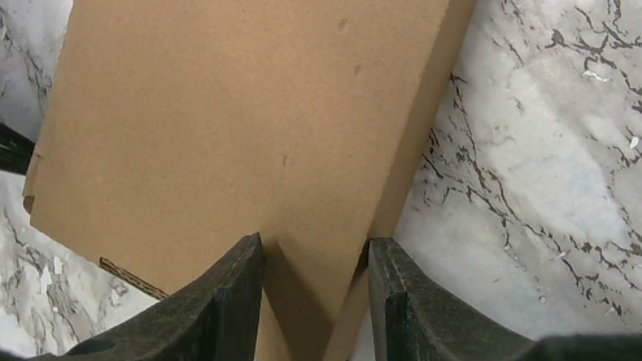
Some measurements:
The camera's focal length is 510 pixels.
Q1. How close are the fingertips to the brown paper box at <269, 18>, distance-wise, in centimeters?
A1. ~6.8 cm

